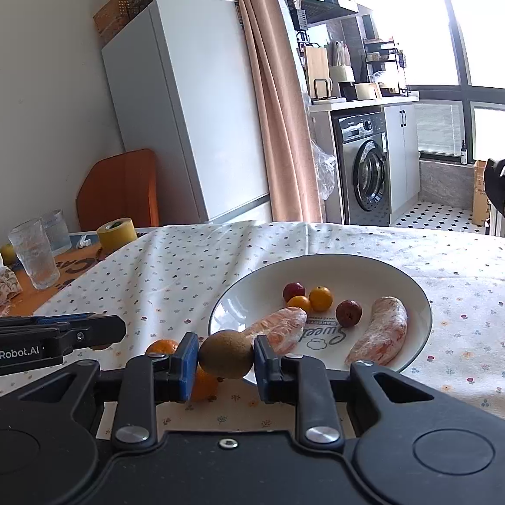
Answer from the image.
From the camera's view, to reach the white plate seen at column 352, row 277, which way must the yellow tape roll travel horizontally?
Right.
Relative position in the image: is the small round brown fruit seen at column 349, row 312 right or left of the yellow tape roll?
Right.
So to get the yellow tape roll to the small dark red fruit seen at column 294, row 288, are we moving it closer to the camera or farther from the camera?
Closer.
